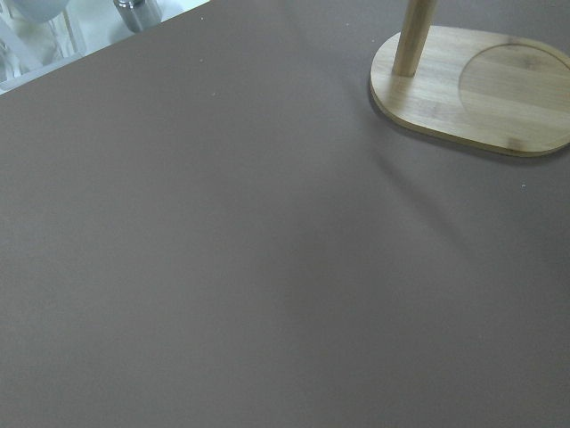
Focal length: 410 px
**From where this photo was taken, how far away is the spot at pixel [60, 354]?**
14.5in.

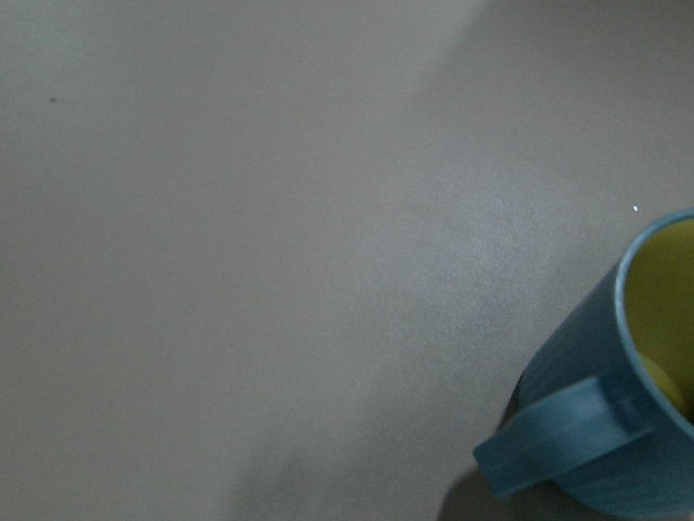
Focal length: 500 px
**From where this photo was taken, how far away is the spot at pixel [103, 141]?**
11.3in.

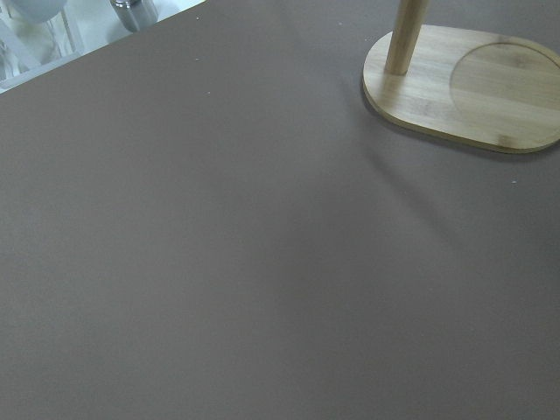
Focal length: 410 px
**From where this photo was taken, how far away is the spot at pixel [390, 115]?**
16.4in.

